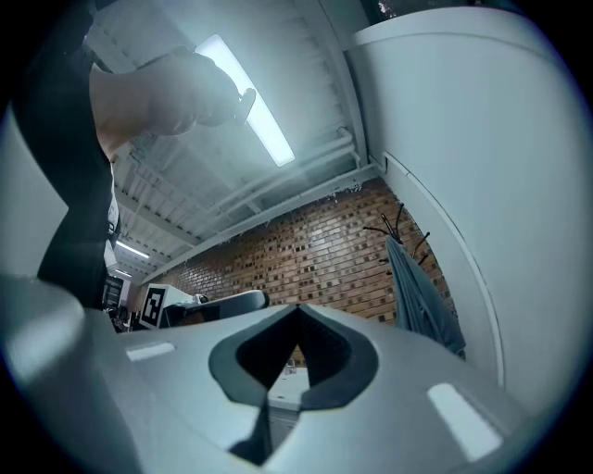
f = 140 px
At which pixel can you see any garment, and how far away, in millimetres? If something is missing from the image, reply 'missing'.

(422, 299), 406 mm

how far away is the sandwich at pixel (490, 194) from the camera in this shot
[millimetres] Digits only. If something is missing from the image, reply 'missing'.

missing

am i right that the point at (399, 190) is further from camera than the point at (251, 155)
Yes or no?

no

